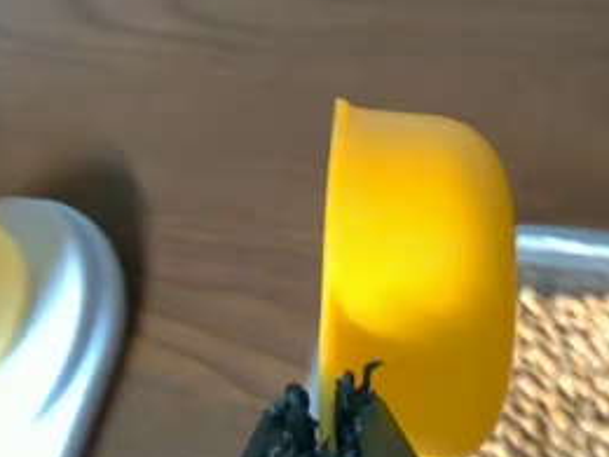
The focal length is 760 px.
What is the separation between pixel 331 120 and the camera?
40.6cm

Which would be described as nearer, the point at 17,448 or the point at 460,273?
the point at 460,273

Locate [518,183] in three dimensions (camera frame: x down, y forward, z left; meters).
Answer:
(-0.021, 0.346, -0.098)

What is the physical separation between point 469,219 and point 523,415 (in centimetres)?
17.3

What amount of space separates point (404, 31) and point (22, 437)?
0.940ft

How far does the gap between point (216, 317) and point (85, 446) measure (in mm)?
95

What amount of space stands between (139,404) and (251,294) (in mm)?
81

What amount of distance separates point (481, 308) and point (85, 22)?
0.485 metres

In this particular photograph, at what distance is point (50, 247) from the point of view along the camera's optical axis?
40.5 centimetres

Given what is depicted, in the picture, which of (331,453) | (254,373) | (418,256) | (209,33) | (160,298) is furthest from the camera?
(209,33)

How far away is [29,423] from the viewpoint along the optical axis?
374 millimetres

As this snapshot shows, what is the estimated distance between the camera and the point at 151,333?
40.5cm

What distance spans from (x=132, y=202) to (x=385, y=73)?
0.165 metres

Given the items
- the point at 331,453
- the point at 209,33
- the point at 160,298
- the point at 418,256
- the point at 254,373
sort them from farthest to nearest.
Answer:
the point at 209,33 → the point at 160,298 → the point at 254,373 → the point at 418,256 → the point at 331,453

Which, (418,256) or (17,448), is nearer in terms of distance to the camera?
(418,256)

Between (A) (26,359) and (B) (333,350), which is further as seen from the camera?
(A) (26,359)

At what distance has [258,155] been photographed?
41.8cm

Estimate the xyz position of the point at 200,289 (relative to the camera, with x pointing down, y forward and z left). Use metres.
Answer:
(0.032, 0.402, 0.055)

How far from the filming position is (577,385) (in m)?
0.262

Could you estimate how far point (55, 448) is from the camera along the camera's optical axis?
375 millimetres

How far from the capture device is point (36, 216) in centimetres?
42.0

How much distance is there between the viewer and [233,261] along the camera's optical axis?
1.312ft

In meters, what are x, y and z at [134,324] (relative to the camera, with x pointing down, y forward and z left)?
(0.051, 0.412, 0.091)
